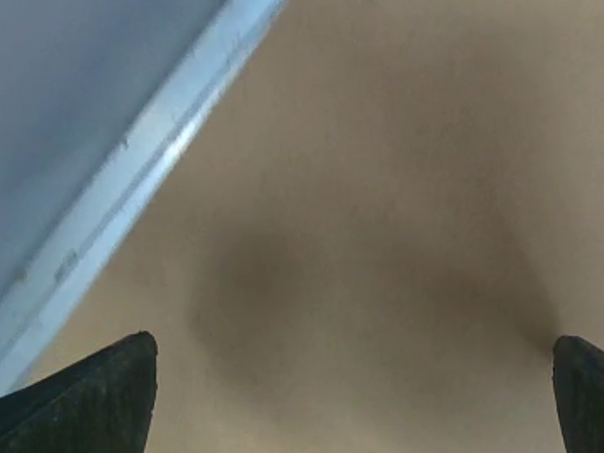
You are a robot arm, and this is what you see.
measured depth of pixel x=180, y=155	0.167 m
pixel x=231, y=53 depth estimate	0.159 m
depth diff pixel x=70, y=146 - pixel x=601, y=355	0.046 m
estimated depth of pixel x=234, y=440	0.179 m
camera depth of pixel x=416, y=263	0.156 m
pixel x=328, y=172 distance to camera	0.157 m
pixel x=328, y=172 to pixel x=70, y=146 dist	0.062 m
